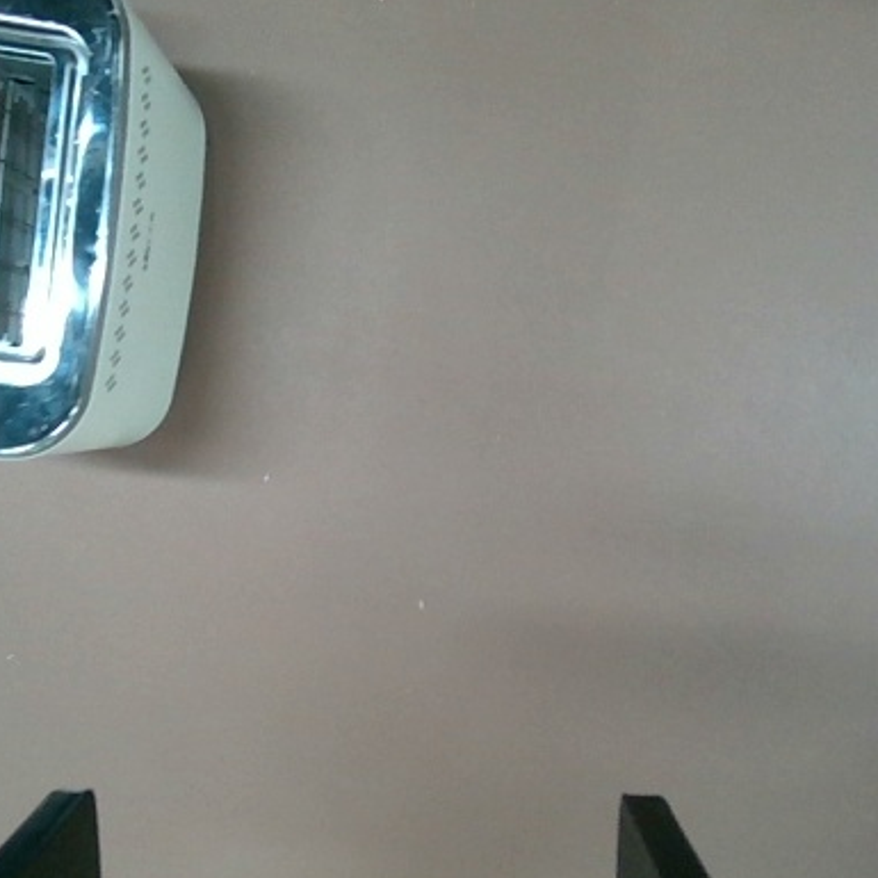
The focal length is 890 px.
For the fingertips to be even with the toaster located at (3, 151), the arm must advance 31.5 cm.
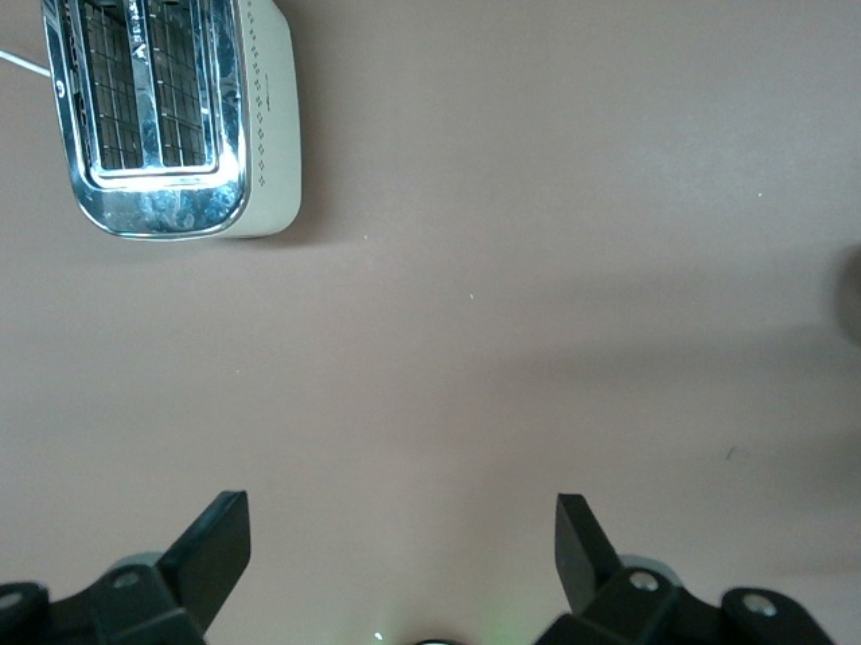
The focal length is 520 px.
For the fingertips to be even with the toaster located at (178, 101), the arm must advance 31.2 cm.
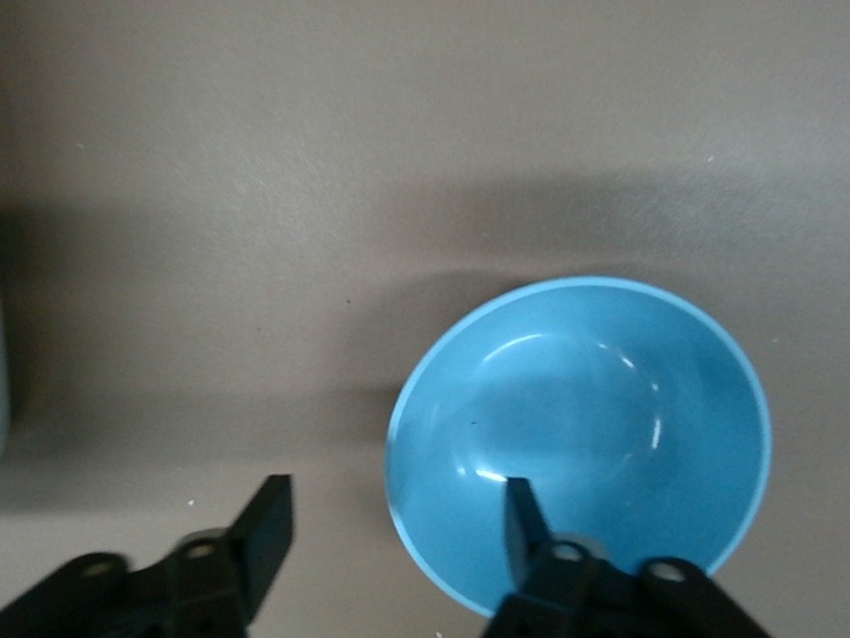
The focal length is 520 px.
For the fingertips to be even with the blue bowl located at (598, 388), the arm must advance 5.4 cm.
